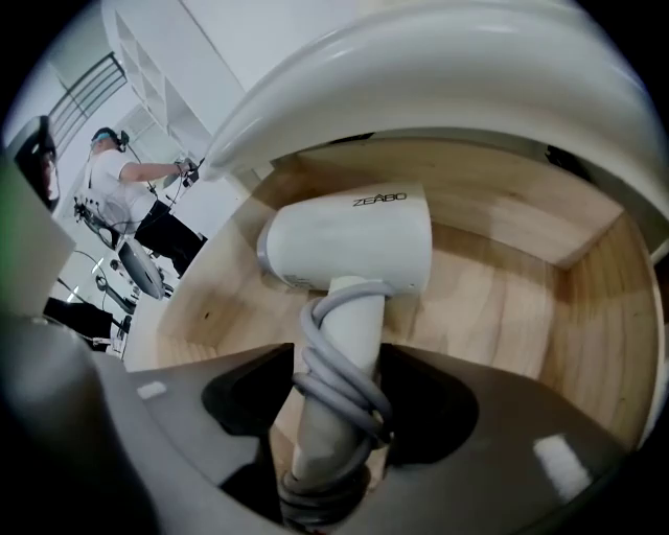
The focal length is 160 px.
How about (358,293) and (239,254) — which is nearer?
(358,293)

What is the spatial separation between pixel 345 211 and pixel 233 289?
162 millimetres

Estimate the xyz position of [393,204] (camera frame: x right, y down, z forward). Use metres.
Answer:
(0.039, -0.042, 0.097)

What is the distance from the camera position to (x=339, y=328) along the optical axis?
81 millimetres

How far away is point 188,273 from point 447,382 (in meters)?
0.220

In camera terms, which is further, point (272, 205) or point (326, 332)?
point (272, 205)

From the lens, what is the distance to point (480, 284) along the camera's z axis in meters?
0.086

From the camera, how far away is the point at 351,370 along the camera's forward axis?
0.068 m

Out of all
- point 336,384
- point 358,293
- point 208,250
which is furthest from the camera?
point 208,250

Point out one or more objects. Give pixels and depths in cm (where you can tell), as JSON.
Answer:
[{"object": "drawer", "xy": [491, 303]}, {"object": "dryer", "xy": [350, 246], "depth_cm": 9.4}, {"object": "grey cord", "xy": [340, 402]}]

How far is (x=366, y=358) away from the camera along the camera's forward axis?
7.5 cm

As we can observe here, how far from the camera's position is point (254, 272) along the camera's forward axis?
184 millimetres

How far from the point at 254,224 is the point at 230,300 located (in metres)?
0.098

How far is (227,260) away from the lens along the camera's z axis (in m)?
0.161

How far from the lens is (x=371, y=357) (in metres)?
0.077

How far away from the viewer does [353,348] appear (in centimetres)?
7.6

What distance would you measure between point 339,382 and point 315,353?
1.9 cm

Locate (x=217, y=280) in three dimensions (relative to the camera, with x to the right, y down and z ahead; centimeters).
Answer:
(-13.4, 1.6, 15.9)
